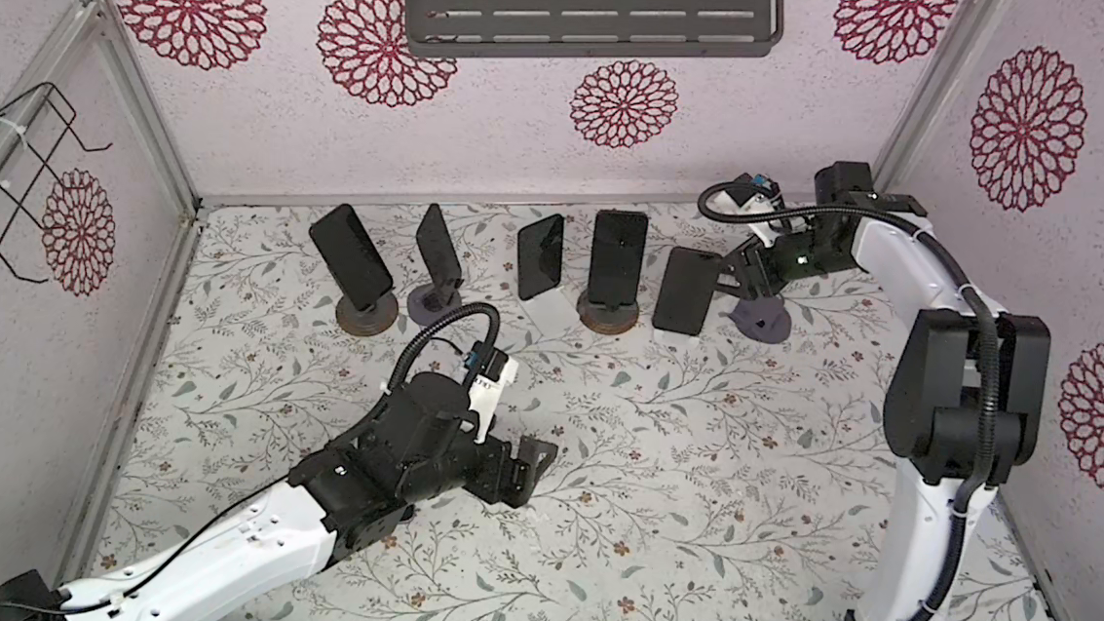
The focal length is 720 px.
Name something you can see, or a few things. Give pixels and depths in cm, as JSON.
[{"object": "dark purple folding stand", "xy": [768, 321], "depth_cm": 103.1}, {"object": "wooden round stand grey plate", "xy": [607, 320], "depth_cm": 108.1}, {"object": "purple round phone stand", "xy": [425, 302], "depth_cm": 108.9}, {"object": "wooden round phone stand", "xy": [357, 322], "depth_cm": 106.2}, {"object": "white phone stand", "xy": [554, 317], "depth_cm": 108.5}]
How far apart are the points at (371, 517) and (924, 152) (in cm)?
104.7
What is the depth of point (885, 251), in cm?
69.7
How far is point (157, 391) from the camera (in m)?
1.01
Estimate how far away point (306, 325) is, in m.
1.08
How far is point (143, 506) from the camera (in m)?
0.90
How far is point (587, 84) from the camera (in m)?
1.12
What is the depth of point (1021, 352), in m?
0.56
